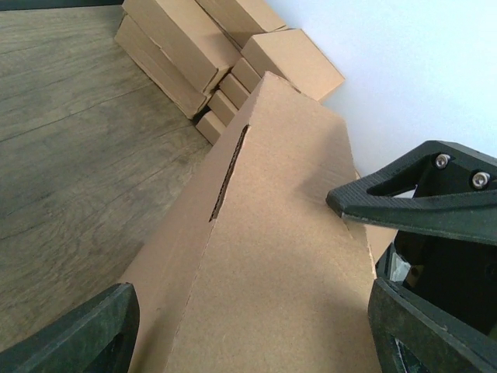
tool tip to the paper box at (220, 104) along axis (cm): 43.7
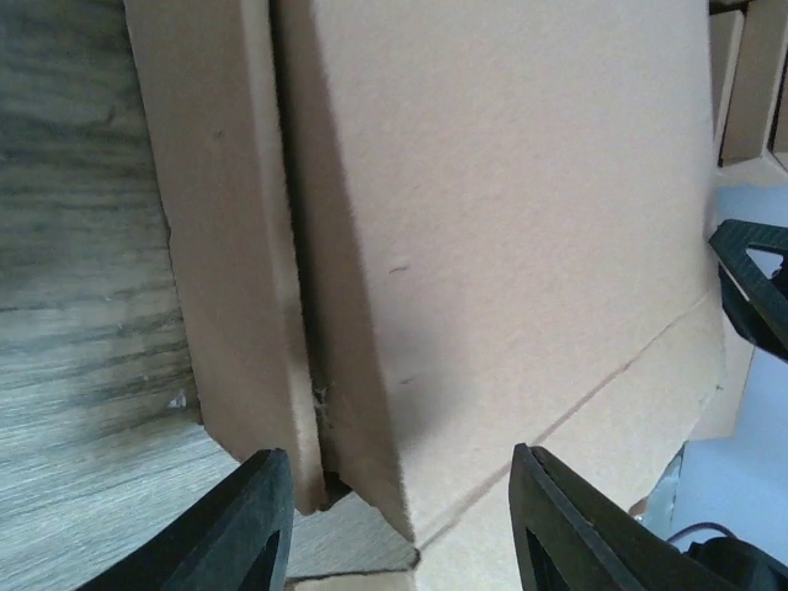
tool tip to the cardboard at (201, 52) along axis (cm): 4.1
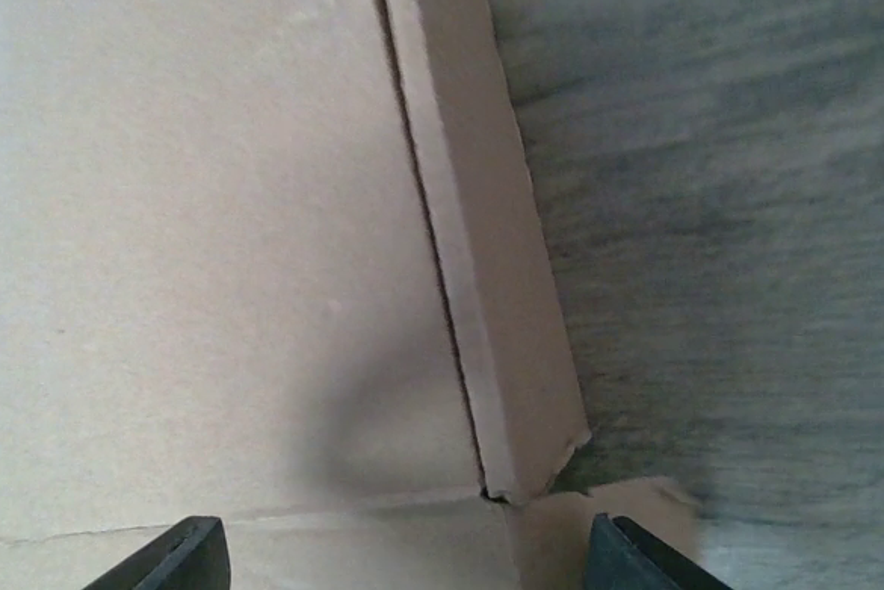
tool tip to the box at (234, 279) along axis (cm): 4.3
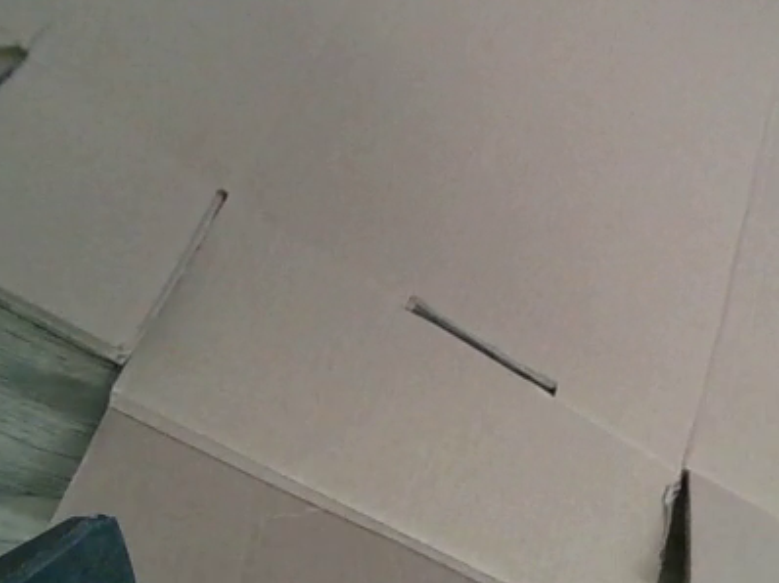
tool tip to the cardboard at (423, 130) along axis (cm): 17.8
